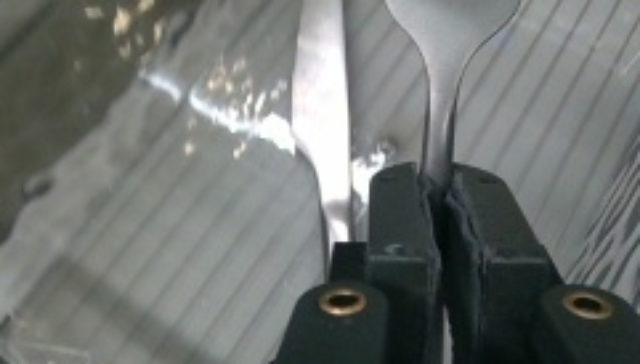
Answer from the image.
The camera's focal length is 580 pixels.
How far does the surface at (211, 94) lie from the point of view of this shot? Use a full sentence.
The surface at (211, 94) appears at a camera distance of 0.219 m.
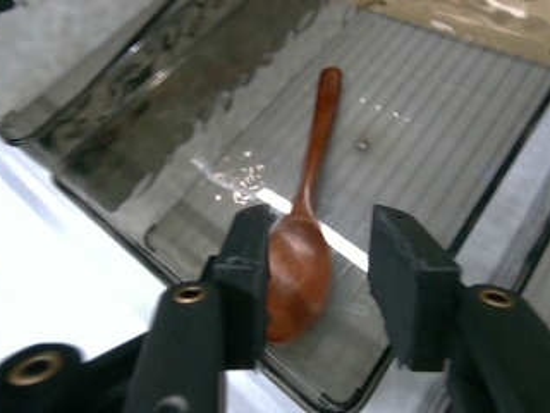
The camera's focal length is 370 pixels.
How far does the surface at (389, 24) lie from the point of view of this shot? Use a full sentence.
The surface at (389, 24) appears at a camera distance of 0.277 m.
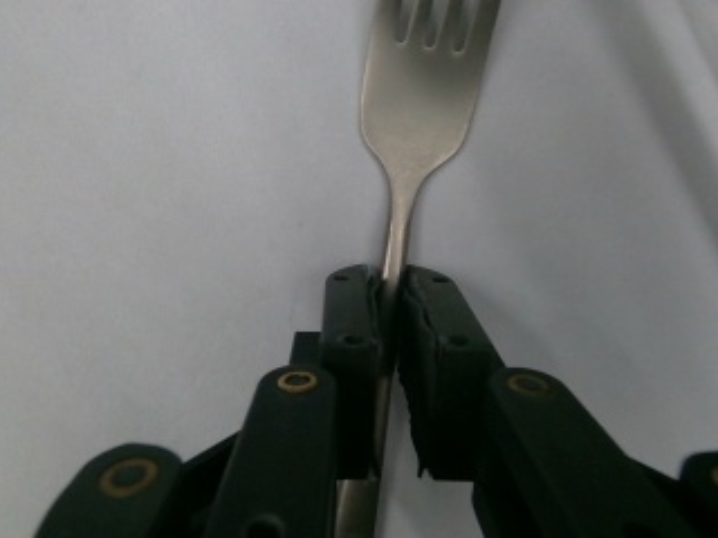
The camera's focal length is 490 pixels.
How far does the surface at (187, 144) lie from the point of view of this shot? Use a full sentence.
The surface at (187, 144) appears at a camera distance of 0.099 m.
